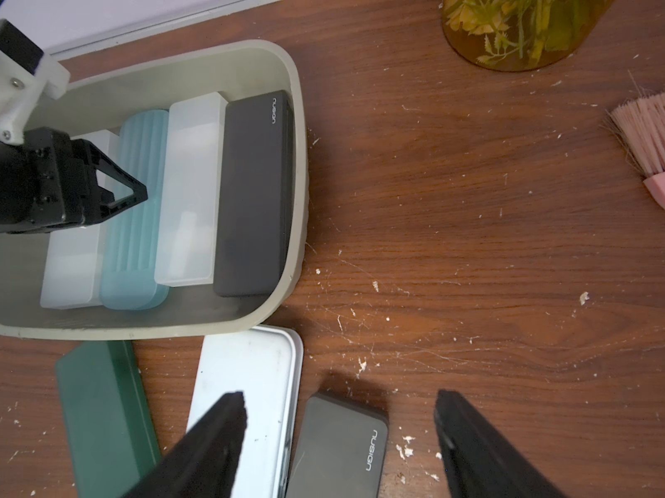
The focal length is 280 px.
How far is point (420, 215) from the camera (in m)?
0.270
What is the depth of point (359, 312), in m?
0.262
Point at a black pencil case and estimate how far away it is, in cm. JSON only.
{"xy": [337, 449], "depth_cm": 21.8}
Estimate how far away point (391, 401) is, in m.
0.241
